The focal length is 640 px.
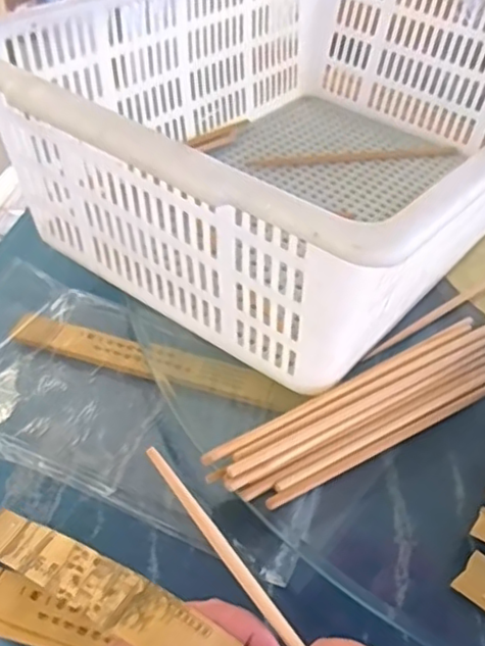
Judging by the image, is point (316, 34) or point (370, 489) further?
point (316, 34)

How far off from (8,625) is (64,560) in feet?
0.239

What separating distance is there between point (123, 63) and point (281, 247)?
1.005ft

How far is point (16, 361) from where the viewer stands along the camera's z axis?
0.516 m

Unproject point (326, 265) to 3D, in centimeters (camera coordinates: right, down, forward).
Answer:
(4.9, -3.2, 38.3)

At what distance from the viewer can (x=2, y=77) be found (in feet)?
1.439

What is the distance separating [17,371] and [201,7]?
38.6cm

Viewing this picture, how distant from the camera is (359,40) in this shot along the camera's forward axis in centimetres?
76.1

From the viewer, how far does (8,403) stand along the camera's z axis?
0.483 meters

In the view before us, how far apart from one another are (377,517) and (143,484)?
0.166 m

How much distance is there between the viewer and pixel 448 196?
0.372m

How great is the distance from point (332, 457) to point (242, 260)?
0.144 metres

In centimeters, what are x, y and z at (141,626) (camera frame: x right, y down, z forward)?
(-4.9, 14.6, 29.3)

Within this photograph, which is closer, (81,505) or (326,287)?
(326,287)

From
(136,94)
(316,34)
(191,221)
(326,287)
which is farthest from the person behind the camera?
(316,34)

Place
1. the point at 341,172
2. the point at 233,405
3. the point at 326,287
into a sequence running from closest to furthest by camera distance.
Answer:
the point at 326,287 → the point at 233,405 → the point at 341,172

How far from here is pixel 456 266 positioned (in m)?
0.608

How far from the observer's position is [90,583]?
321 mm

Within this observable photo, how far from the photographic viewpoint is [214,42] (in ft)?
2.218

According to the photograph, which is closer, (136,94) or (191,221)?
(191,221)

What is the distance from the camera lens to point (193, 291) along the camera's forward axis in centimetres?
47.9

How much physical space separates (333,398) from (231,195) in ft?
0.548

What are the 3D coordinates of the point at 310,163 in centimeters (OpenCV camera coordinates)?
(7.3, -16.6, 70.7)
